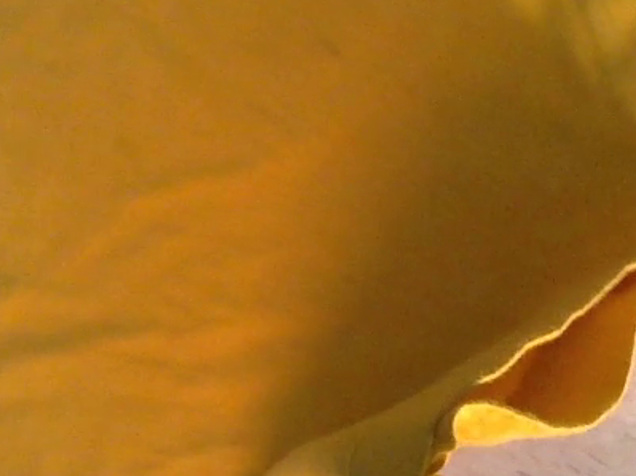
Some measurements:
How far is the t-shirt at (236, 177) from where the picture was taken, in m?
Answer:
Close to 0.260 m.
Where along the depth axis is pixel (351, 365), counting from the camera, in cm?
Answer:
Around 24.5 cm.
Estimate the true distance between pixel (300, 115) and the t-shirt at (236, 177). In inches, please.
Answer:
1.5 in or so.
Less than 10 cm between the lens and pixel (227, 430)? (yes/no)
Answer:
No
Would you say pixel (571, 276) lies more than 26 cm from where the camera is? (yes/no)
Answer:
No
